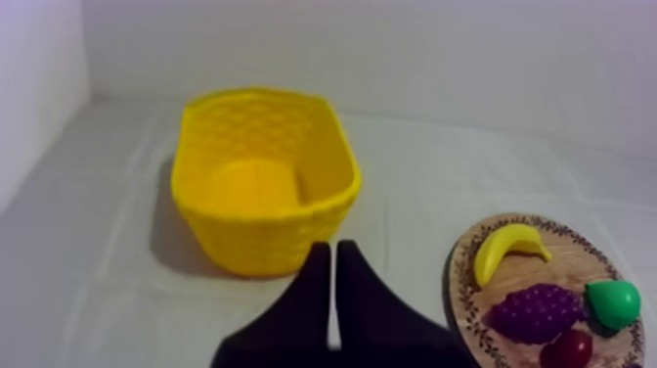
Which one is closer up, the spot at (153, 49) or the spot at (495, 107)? spot at (153, 49)
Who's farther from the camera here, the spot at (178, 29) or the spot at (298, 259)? spot at (178, 29)
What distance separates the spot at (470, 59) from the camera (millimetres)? 663
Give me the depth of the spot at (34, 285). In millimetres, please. 344
